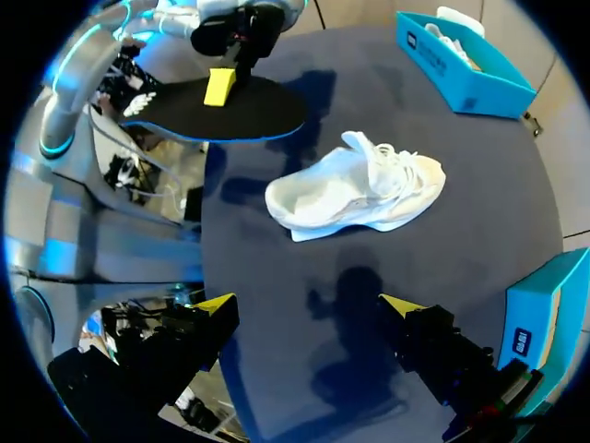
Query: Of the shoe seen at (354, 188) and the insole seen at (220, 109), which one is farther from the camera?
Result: The shoe.
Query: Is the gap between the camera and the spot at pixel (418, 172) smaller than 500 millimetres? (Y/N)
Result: Y.
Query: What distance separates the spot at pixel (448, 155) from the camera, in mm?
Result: 296 millimetres.
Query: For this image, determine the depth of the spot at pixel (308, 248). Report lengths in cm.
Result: 33.8 centimetres.
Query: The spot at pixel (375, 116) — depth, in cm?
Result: 35.0 centimetres.
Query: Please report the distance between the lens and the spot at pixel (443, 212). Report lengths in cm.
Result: 28.5 centimetres.
